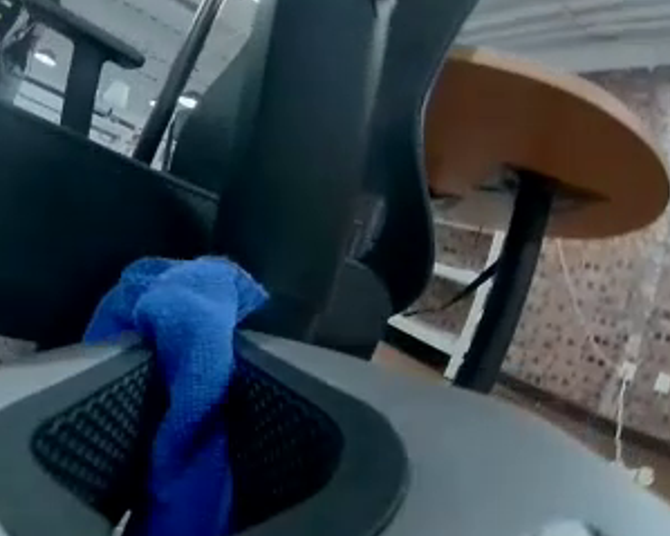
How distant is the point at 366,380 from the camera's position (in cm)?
8.7

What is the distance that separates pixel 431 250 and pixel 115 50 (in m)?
0.561

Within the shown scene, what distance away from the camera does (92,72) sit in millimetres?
400

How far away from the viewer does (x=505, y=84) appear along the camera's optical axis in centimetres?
39.7

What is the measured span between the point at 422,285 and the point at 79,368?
25.9 cm

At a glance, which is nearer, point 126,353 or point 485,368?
point 126,353

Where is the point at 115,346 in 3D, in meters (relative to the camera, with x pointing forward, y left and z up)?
(0.084, 0.058, -0.026)

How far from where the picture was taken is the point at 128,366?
0.079 m

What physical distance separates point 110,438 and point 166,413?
0.020 m

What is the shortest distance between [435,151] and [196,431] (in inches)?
27.87

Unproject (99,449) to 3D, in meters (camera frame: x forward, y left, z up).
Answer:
(0.073, 0.054, -0.051)

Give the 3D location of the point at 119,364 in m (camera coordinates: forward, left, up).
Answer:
(0.077, 0.052, -0.028)

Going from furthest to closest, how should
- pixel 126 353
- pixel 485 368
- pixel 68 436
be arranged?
pixel 485 368
pixel 126 353
pixel 68 436

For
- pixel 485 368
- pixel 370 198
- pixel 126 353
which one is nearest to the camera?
pixel 126 353

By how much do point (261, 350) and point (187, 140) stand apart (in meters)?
0.520

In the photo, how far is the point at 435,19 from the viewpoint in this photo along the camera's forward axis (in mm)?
321

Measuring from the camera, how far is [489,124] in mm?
510

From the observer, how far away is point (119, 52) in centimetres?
40.7

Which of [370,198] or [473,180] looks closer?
[370,198]

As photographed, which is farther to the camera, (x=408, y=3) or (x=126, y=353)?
(x=408, y=3)

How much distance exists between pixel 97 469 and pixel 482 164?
0.746 meters

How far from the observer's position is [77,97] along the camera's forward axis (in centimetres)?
40.4

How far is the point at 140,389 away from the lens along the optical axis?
0.084 m
